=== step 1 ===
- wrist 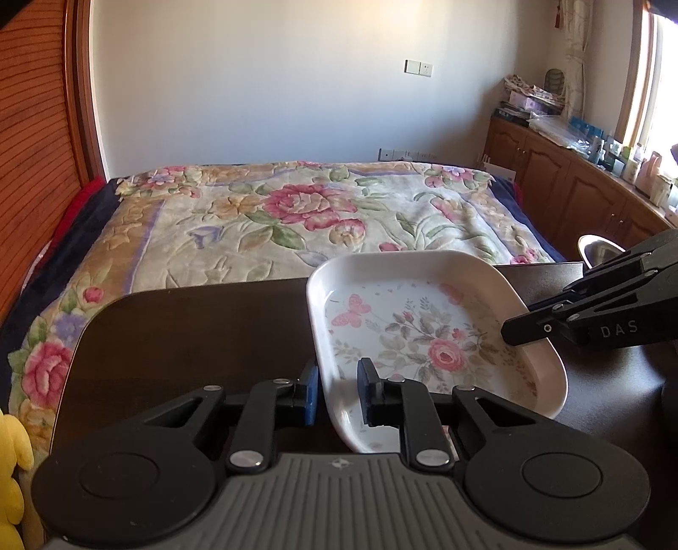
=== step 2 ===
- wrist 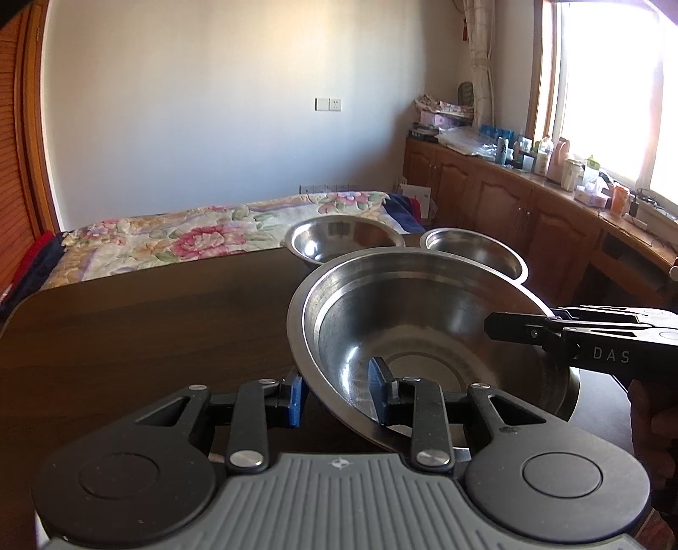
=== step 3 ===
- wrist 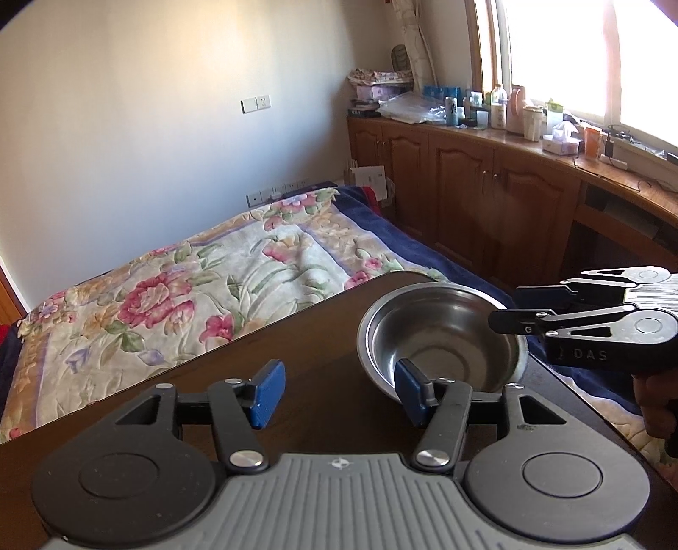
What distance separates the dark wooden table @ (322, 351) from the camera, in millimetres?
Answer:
285
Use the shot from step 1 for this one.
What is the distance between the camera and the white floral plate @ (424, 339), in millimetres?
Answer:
196
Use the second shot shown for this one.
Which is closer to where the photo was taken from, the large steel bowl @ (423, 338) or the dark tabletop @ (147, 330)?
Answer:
large steel bowl
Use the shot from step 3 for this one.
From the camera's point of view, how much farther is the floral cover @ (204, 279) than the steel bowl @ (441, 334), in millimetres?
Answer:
642
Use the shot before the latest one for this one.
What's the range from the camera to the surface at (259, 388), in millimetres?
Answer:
95
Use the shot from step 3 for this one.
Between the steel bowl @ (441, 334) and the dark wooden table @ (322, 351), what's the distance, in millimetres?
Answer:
109
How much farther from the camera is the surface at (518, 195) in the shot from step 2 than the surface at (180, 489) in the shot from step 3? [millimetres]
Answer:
1231
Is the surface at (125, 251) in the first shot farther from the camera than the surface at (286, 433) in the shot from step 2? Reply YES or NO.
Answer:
YES
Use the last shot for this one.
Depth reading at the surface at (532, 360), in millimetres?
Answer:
249
